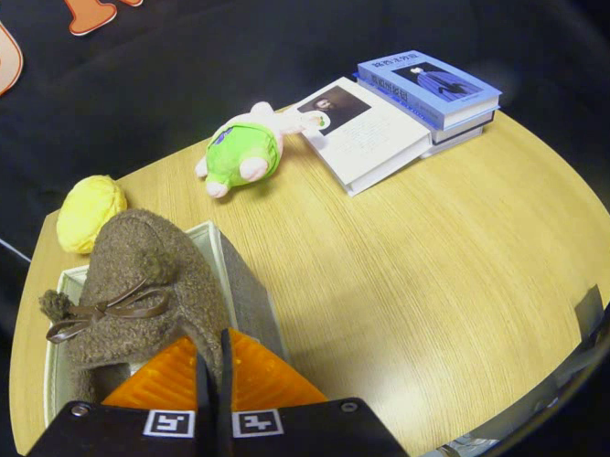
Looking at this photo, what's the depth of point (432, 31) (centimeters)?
Estimated at 65.0 cm.

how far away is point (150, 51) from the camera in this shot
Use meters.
Estimated at 0.481 m.

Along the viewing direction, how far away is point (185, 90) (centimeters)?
About 58.8 cm.

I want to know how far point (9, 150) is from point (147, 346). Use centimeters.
Around 86.5 cm, point to point.

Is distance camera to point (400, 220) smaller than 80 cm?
Yes.

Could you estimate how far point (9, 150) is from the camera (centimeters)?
49.1 cm from the camera.

